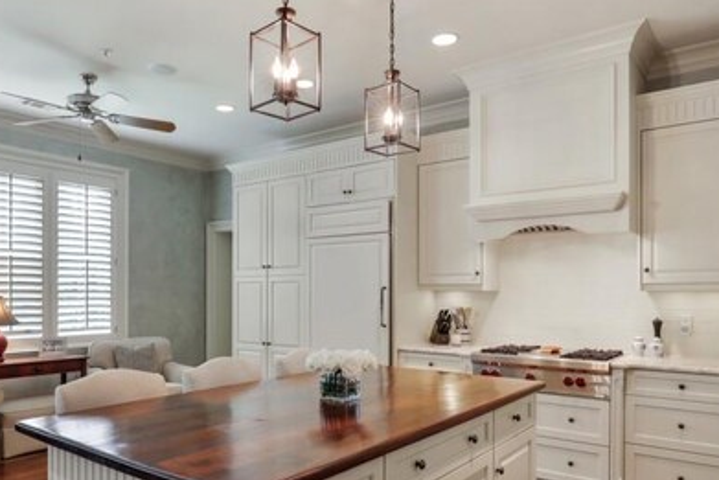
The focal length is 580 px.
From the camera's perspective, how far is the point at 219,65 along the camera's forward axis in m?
4.21

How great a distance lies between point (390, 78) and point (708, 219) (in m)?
2.28

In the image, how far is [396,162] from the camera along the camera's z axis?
15.2 ft

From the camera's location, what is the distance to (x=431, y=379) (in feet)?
9.42

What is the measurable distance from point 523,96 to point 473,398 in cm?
245

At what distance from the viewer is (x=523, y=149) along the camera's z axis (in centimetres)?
407

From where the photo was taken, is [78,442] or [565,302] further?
[565,302]

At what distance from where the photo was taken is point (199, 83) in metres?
4.55

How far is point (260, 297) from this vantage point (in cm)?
540

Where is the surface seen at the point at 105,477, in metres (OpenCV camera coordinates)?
(-0.72, 0.68, 1.57)

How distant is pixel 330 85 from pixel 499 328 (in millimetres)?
2331

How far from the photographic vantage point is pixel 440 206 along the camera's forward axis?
4674mm

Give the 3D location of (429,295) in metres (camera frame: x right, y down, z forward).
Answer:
(0.57, 0.47, 4.87)

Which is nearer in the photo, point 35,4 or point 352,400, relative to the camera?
point 352,400

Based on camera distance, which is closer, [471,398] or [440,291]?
[471,398]

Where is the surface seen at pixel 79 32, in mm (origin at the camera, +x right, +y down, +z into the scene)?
(-1734, -1276, 3627)

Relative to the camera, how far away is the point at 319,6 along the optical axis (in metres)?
3.37

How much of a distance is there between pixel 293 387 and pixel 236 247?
10.4 feet

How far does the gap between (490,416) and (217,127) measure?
431 centimetres

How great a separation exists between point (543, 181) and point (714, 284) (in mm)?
1175

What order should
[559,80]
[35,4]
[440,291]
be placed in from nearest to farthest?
[35,4], [559,80], [440,291]

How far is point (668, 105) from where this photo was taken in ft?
12.5

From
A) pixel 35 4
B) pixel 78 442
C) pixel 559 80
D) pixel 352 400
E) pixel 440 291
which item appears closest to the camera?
pixel 78 442
